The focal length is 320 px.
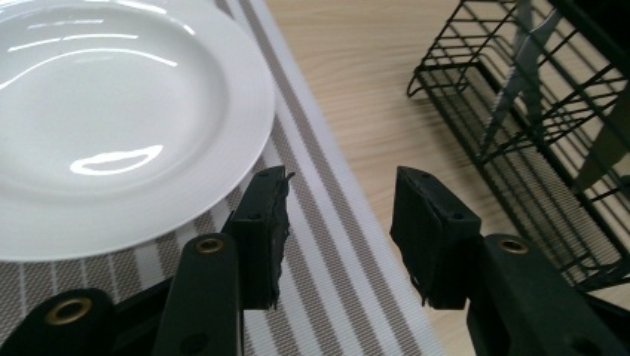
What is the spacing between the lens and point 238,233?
76 millimetres

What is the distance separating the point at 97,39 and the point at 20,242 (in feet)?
0.51

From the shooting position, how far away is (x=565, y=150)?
32.1 centimetres

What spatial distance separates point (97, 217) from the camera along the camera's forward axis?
154mm

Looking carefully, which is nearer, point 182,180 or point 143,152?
point 182,180

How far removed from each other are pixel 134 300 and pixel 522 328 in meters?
0.07

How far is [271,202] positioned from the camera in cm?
8.5

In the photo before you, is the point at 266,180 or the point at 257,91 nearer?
the point at 266,180

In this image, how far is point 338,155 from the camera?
0.25m

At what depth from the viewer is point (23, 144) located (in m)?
0.18

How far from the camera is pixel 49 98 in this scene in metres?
0.20

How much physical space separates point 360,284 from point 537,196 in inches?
7.50

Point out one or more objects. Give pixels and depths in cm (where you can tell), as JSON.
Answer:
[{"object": "basket", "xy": [520, 134]}, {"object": "white plate", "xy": [112, 126], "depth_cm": 20.5}]

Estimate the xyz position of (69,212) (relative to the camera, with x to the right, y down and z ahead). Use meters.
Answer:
(-0.118, 0.017, 0.153)

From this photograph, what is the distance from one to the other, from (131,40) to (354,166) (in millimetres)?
187

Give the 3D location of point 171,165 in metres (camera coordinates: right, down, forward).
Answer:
(-0.088, -0.008, 0.198)

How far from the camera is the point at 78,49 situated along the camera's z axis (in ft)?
0.72

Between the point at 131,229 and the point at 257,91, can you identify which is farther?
the point at 257,91
